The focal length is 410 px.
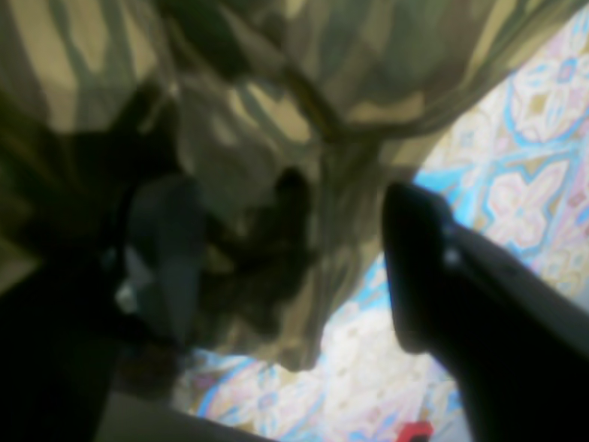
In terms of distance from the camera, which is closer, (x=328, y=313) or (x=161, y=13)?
(x=161, y=13)

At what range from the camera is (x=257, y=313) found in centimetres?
18.8

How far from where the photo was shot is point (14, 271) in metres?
0.139

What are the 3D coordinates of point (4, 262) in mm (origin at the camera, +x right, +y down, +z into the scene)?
(-99, 14, 136)

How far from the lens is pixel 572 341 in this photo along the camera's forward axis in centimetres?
5.9

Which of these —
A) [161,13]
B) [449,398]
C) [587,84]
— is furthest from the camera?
[449,398]

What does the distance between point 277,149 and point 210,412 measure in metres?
0.176

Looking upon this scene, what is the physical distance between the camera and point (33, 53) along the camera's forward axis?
0.123 m

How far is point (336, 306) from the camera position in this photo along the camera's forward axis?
8.87 inches

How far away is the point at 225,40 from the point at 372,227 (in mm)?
107

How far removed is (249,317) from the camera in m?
0.187

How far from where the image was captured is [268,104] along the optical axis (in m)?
0.149

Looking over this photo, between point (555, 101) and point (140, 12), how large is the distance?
24.1 centimetres

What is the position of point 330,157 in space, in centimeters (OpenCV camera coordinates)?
(1.4, -2.6, 16.9)

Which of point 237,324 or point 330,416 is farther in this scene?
point 330,416

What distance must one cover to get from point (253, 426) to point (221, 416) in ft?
0.098

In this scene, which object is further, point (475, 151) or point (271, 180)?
point (475, 151)

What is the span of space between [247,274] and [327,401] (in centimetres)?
15.9

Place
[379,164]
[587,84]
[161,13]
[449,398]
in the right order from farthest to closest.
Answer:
[449,398] → [587,84] → [379,164] → [161,13]

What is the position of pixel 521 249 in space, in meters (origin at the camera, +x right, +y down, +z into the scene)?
(0.166, 0.021, 0.309)

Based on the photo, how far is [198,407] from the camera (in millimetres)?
244

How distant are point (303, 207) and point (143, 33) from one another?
8.8 centimetres

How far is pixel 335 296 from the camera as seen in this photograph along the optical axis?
0.211m
